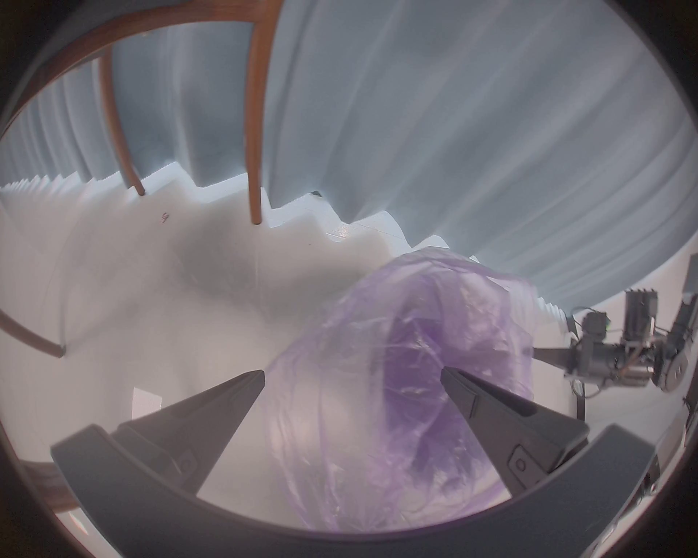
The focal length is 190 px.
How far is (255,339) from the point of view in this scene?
0.312 metres

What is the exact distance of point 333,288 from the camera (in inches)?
16.30

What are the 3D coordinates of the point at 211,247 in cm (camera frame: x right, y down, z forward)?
(-29.2, -7.0, 33.8)

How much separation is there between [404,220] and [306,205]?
0.900ft

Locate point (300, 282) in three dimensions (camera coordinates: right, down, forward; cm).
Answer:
(-10.5, 0.4, 38.8)

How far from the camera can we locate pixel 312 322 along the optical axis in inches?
14.34

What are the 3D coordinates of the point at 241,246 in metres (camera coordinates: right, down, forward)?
(-0.233, -0.072, 0.365)

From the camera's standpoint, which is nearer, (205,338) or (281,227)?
(205,338)

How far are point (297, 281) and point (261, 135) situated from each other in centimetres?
27.6

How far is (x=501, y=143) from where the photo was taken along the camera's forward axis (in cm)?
26.2

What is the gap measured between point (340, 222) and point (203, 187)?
366mm

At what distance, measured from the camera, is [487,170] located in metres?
0.319

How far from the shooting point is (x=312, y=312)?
37.4 cm

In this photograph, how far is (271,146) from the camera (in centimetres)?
27.3

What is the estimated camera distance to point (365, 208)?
1.378 feet

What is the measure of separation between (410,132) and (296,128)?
0.618ft

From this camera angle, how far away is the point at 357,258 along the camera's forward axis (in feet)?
1.549

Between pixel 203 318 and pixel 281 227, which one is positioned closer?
pixel 203 318

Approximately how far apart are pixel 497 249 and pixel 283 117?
743mm

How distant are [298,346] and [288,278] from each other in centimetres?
13.9

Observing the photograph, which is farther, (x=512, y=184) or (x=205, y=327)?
(x=512, y=184)
